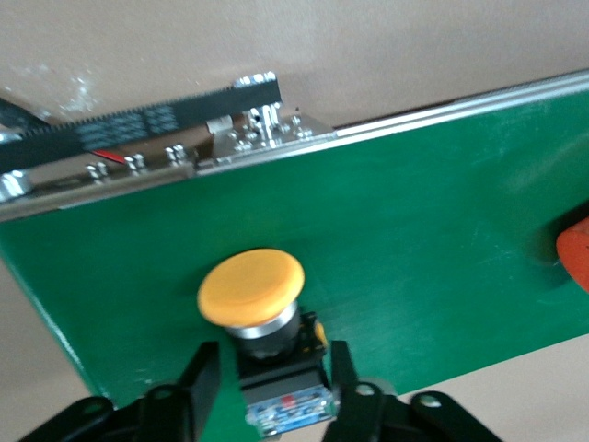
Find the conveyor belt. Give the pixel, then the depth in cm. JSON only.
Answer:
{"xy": [414, 221], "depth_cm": 15.8}

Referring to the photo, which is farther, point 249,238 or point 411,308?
point 411,308

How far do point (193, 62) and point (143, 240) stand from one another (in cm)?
9.4

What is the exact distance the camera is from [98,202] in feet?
0.418

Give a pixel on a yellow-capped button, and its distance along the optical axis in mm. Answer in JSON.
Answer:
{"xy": [253, 294], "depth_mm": 134}

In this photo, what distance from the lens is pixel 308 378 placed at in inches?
5.74

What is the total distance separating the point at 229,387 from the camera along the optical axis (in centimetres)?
17.3

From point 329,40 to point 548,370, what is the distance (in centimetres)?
36.8

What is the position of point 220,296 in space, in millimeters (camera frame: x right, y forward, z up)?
(-29, 136, -27)

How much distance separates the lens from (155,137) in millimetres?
182

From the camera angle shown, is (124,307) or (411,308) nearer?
(124,307)

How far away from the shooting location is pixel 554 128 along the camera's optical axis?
15.6 cm

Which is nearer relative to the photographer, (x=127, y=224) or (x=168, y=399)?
(x=168, y=399)

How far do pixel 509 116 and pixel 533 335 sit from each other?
0.132m

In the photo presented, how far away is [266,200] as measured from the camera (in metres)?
0.140

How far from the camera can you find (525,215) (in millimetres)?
171

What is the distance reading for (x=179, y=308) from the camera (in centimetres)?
15.2

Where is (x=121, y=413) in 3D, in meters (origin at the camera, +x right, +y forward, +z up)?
(-0.055, 0.111, -0.059)
